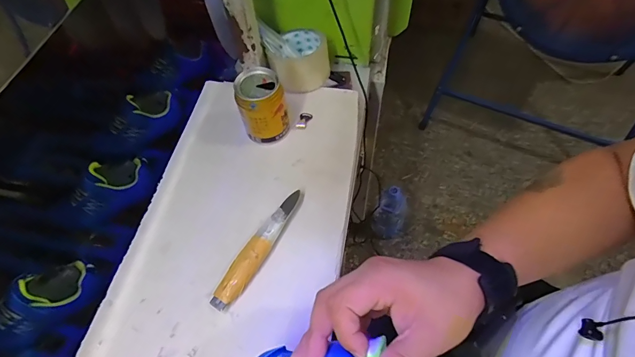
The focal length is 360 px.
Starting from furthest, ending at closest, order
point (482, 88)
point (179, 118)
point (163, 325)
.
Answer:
point (482, 88), point (179, 118), point (163, 325)

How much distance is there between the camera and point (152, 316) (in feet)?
1.331

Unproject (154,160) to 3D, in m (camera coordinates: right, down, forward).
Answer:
(-0.269, -0.031, 0.599)

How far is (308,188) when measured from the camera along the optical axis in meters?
0.480

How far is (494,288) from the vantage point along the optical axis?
277 mm

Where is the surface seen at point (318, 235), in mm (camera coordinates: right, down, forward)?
(1, 71, 454)

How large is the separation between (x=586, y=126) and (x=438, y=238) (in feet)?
2.575

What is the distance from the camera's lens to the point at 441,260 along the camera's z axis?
0.291 metres

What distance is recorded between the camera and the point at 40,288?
1.416 feet

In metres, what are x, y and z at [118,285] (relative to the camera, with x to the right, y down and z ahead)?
(-0.234, 0.126, 0.427)

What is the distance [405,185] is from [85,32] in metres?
1.021

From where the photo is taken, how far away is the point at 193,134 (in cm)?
54.1

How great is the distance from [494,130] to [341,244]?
122.3 cm

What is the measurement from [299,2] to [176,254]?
401 millimetres

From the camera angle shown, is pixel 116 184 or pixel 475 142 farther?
pixel 475 142

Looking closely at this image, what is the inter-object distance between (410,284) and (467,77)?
4.970ft

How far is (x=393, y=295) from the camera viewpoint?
0.833ft

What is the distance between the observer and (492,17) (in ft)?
5.224

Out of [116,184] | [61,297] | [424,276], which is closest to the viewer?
[424,276]

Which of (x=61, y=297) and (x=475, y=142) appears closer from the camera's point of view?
(x=61, y=297)

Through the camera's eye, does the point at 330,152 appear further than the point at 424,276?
Yes

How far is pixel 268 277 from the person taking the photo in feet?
1.403

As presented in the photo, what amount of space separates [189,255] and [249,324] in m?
0.115
